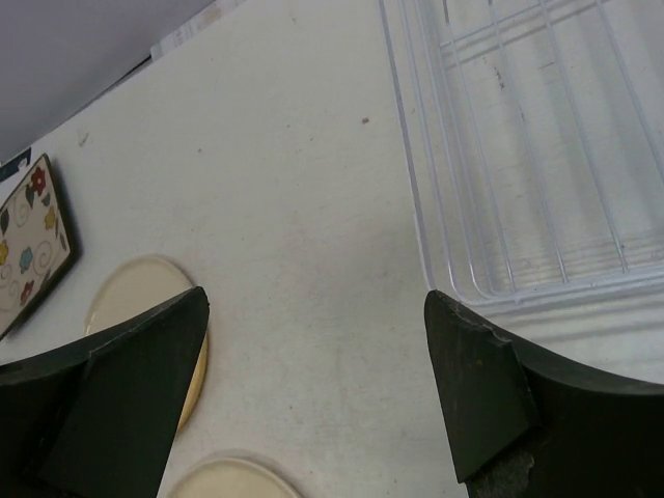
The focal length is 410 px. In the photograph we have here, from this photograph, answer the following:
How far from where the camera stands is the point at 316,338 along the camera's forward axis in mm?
342

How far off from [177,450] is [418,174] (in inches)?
13.57

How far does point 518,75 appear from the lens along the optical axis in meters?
0.299

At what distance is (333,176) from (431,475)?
0.812 feet

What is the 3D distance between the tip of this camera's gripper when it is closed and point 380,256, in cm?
18.4

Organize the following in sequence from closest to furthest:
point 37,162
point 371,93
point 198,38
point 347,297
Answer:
1. point 347,297
2. point 371,93
3. point 198,38
4. point 37,162

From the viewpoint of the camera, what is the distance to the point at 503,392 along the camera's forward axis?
8.3cm

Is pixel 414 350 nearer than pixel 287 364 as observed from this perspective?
Yes

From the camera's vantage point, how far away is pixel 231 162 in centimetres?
43.2

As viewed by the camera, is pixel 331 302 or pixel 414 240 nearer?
pixel 414 240

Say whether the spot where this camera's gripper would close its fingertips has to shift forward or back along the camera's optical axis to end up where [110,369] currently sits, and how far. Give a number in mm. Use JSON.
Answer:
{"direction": "back", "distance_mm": 63}

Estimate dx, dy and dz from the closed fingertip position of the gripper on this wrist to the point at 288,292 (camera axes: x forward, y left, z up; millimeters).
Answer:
(216, 33, -17)

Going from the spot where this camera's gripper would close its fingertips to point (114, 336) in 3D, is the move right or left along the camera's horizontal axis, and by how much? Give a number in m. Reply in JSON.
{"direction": "left", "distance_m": 0.046}

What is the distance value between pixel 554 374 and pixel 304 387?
0.940 feet

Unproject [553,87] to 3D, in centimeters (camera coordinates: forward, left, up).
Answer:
(28.5, -15.7, 11.9)

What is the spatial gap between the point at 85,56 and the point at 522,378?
27.55 inches

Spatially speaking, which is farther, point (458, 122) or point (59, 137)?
point (59, 137)

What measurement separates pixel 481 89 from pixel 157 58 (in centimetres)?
46.4

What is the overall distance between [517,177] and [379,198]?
0.106 metres

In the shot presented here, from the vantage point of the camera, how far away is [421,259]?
31.0 cm

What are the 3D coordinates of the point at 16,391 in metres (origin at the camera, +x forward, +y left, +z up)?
(0.061, 0.048, -0.021)

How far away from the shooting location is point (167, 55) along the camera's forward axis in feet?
1.745

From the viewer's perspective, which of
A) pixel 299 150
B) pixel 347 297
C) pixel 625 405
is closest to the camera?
pixel 625 405

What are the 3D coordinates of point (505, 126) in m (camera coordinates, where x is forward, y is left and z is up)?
(0.297, -0.128, 0.095)

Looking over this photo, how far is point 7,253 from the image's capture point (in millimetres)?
630

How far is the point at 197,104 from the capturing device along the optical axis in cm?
48.0

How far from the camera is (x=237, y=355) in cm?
38.1
